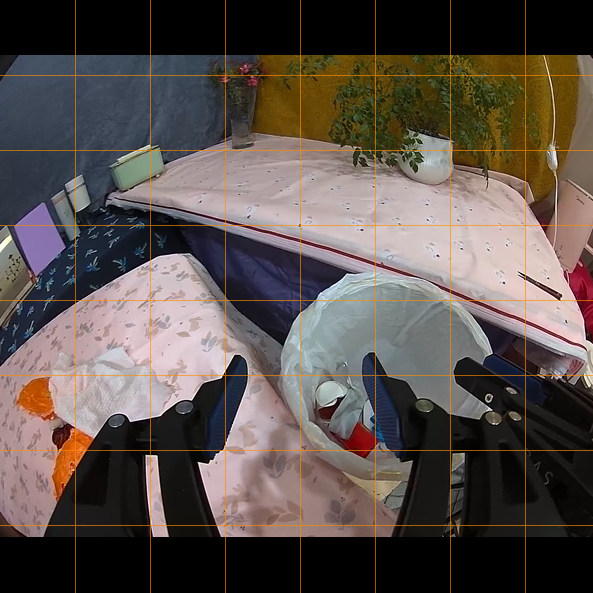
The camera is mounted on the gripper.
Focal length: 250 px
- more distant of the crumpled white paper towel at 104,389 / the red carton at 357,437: red carton
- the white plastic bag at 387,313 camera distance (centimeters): 35.3
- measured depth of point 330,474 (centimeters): 17.4
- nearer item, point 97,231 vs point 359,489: point 359,489
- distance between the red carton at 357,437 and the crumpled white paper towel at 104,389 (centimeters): 38.4
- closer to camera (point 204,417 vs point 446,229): point 204,417
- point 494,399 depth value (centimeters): 9.3
